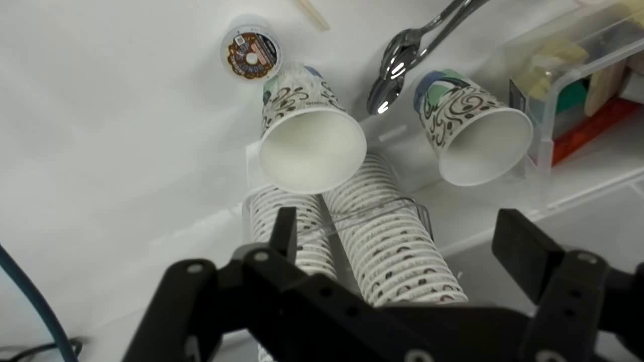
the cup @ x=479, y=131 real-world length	12 cm
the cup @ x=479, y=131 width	8 cm
